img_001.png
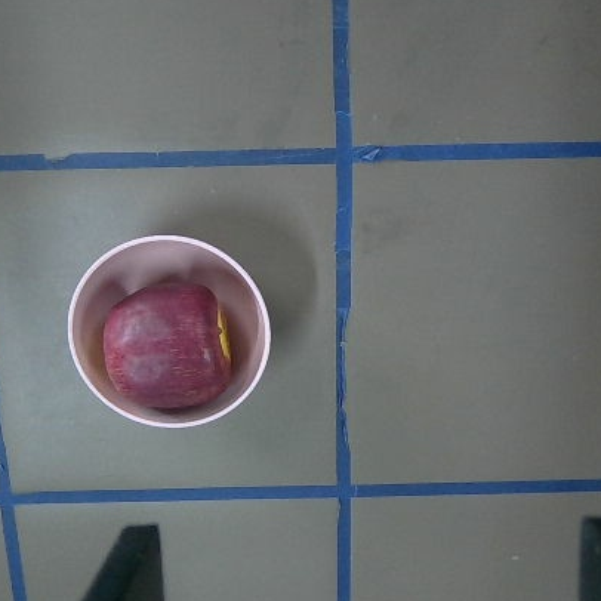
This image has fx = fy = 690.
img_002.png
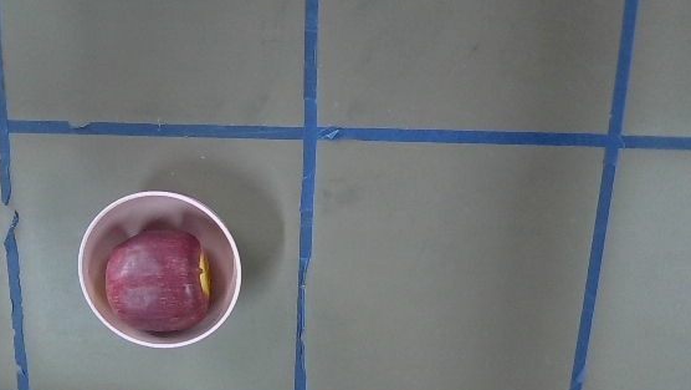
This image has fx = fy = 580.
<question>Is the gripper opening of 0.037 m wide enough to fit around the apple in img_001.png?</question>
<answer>No.</answer>
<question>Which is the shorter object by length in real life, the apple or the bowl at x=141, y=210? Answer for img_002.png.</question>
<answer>The apple.</answer>
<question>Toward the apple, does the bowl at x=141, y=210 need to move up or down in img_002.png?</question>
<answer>Down.</answer>
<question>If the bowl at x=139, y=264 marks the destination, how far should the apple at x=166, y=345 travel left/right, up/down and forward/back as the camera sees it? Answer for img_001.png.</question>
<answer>Left by 0.03 m; up by 0.05 m; forward by 0.04 m.</answer>
